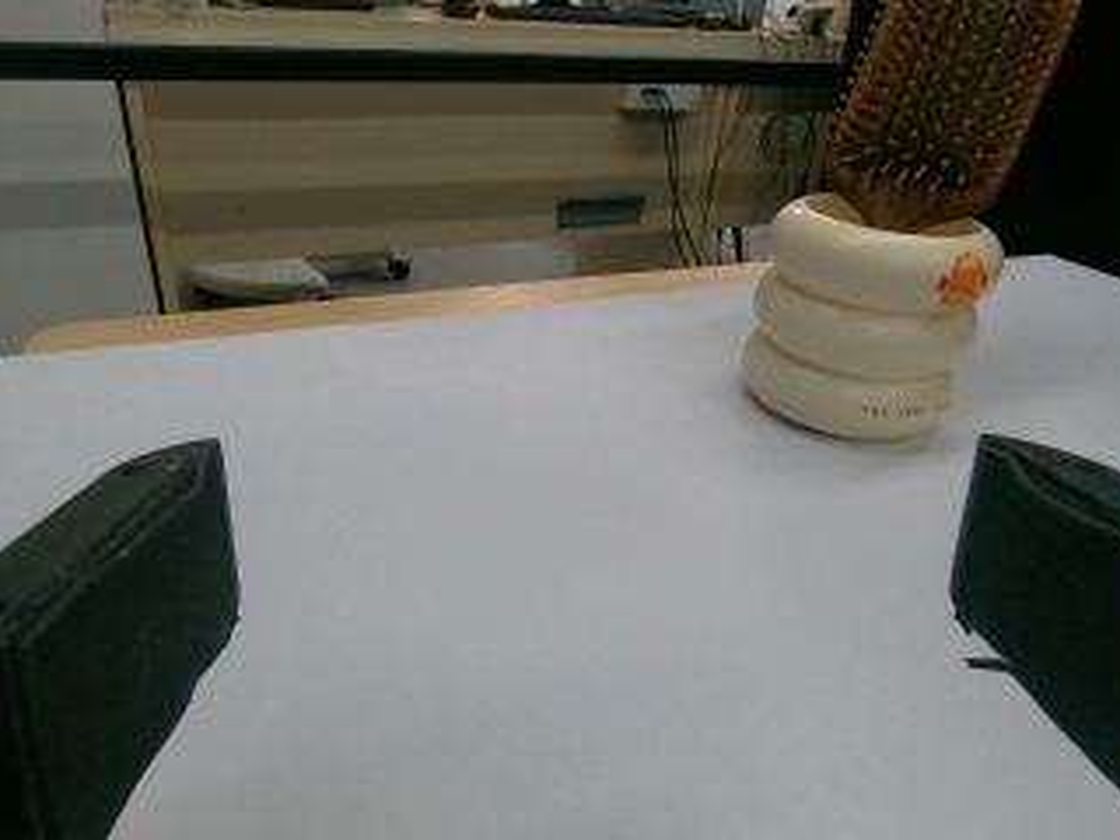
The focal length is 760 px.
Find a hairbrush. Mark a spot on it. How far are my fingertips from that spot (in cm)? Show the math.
Where the fingertips would meet: pixel (577, 470), depth: about 11.4 cm
Hairbrush: pixel (957, 64), depth: about 34.0 cm
Forward = object depth - fingertip depth = 34.0 - 11.4 = 22.6 cm
Right of the fingertips: about 19.1 cm
Down from the fingertips: about -16.8 cm
Straight-line distance = sqrt(forward^2 + right^2 + down^2) = sqrt(22.6^2 + 19.1^2 + (-16.8)^2) = 34.0 cm
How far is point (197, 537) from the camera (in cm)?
8.2
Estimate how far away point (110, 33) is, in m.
1.129
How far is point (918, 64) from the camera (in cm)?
34.7
